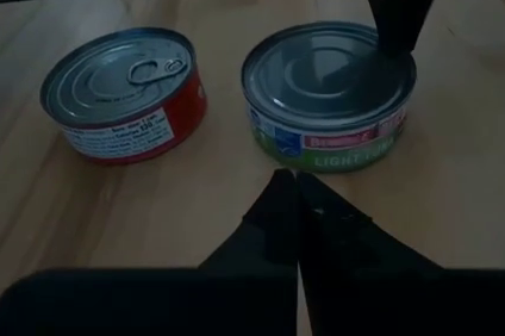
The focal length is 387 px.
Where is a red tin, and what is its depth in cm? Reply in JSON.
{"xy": [127, 96], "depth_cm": 19.9}
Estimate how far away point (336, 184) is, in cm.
18.0
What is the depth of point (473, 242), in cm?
15.3
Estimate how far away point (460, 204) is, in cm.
16.5
